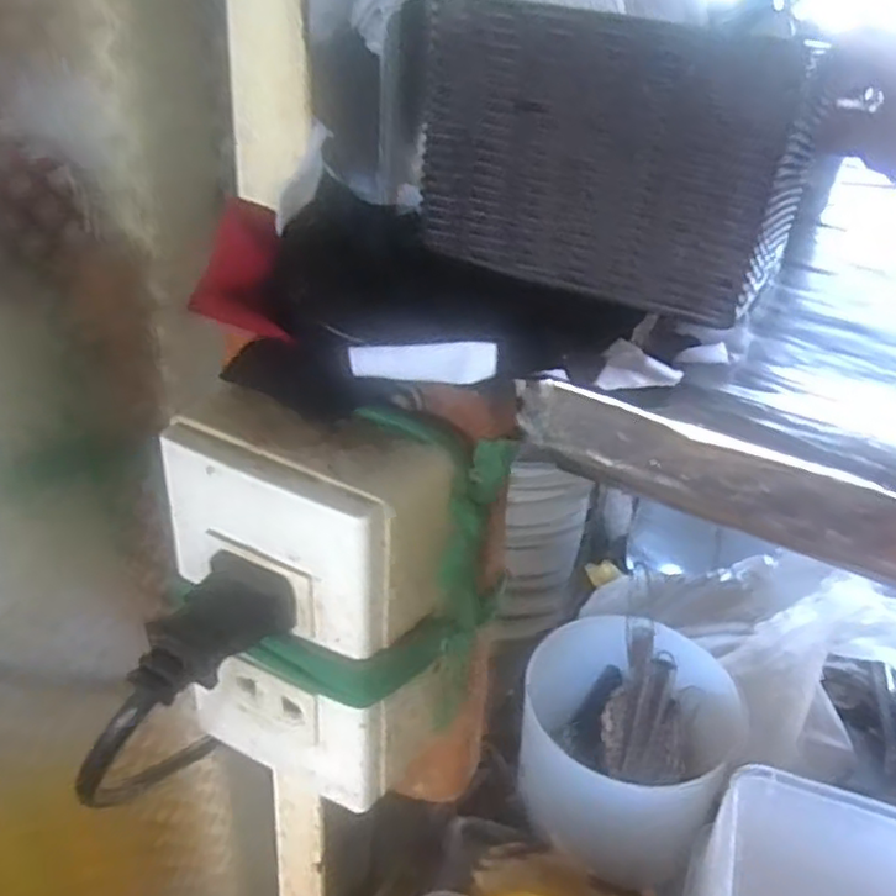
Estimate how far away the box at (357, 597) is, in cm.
26.1
